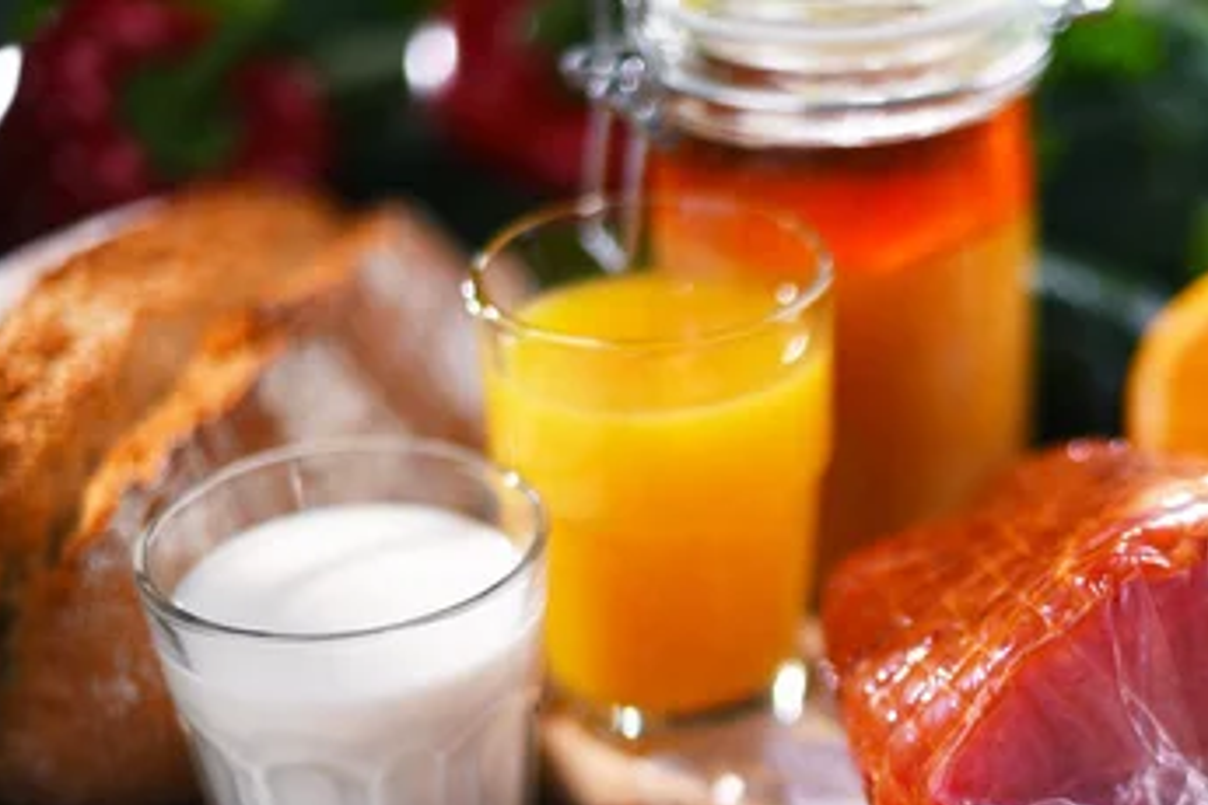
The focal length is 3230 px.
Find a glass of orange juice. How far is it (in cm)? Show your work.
Location: (663, 442)
Opposite edges: (649, 204), (684, 715)
Size in the image = sqrt((684 - 649)^2 + (715 - 204)^2) = 512 px
Real size ≈ 10.9 cm
Distance = focal length * real size / size in the image = 3230 * 10.9 / 512 = 68.8 cm
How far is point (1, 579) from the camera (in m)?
0.66
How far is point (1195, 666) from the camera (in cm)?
63.2
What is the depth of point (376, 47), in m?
0.88
